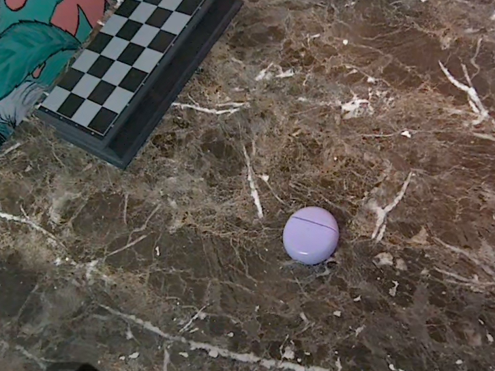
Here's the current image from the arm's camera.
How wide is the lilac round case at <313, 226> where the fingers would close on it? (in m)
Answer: 0.048 m.
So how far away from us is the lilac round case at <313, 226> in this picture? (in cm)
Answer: 39.9 cm.
